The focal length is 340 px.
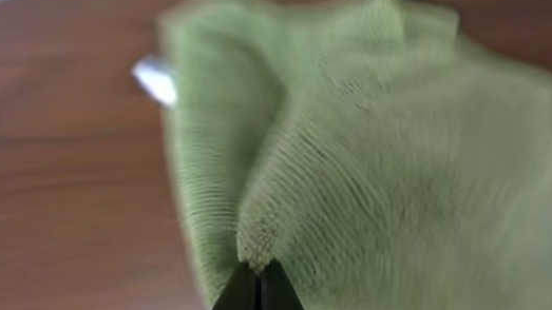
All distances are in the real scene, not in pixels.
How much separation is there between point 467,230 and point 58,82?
10.22 inches

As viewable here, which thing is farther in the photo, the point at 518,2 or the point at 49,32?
the point at 49,32

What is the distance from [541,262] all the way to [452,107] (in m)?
0.081

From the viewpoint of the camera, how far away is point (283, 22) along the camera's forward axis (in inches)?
8.04

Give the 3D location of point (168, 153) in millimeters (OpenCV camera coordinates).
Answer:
(-64, -1, 201)

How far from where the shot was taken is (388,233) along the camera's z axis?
168mm

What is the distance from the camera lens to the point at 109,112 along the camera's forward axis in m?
0.213

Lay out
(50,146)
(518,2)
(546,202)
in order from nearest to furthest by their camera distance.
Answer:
1. (546,202)
2. (518,2)
3. (50,146)

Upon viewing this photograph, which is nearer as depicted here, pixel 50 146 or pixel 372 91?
pixel 372 91

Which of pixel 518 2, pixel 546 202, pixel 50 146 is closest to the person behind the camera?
pixel 546 202

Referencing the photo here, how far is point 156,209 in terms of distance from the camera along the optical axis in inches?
7.73

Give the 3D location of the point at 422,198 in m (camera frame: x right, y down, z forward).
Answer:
(0.071, 0.021, 0.170)

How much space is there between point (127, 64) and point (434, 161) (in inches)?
7.50

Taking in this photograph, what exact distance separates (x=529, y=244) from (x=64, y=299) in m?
0.249

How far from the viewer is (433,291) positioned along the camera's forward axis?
163 millimetres

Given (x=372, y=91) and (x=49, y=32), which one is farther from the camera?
(x=49, y=32)

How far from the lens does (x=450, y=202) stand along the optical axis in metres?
0.169

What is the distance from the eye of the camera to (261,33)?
0.673 ft

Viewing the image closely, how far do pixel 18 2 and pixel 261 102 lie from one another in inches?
8.18

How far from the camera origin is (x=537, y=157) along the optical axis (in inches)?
6.63

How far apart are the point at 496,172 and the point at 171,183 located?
170mm

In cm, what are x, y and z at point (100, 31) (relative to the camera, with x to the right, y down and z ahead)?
(-11.9, -8.4, 22.7)

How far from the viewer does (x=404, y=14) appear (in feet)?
0.628
